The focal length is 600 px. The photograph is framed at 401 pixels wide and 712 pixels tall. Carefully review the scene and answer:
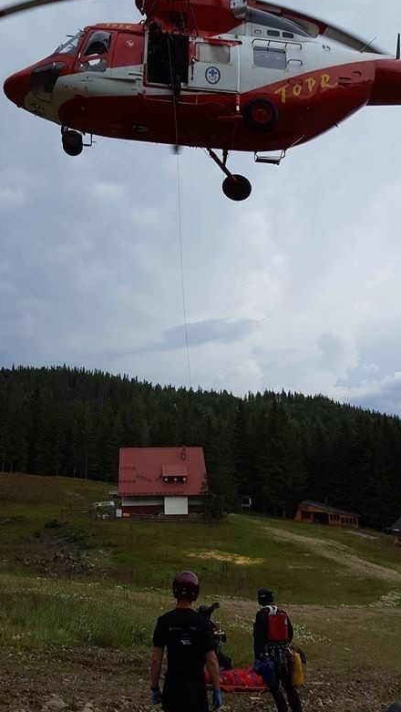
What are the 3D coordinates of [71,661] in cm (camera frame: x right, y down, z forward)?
(-197, 467, 938)

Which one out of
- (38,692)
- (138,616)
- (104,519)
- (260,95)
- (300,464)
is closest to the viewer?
(38,692)

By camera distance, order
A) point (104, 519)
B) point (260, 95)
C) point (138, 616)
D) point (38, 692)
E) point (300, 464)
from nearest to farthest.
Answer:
point (38, 692), point (260, 95), point (138, 616), point (104, 519), point (300, 464)

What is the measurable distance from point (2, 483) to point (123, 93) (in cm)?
6805

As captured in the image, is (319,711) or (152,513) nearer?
(319,711)

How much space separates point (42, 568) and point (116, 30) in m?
27.9

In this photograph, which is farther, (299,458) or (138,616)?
(299,458)

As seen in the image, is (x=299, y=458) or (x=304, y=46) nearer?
(x=304, y=46)

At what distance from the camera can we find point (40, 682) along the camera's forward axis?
805 centimetres

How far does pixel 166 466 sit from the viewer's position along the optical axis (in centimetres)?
5595

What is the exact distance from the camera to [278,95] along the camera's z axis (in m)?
10.3

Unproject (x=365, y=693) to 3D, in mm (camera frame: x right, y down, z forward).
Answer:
(2765, 5662, 10283)

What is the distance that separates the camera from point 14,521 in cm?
4880

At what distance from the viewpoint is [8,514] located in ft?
171

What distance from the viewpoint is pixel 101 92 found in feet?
33.2

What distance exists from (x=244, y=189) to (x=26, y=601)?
32.4ft

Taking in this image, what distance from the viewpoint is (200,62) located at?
10060 millimetres

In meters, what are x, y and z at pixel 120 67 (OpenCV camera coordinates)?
(-1.35, -4.89, 10.09)

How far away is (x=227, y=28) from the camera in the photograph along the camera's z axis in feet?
34.2

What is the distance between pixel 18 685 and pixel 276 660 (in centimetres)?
341

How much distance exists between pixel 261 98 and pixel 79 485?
70675 mm

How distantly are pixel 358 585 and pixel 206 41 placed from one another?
100 feet

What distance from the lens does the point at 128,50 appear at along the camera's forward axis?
10.2 m
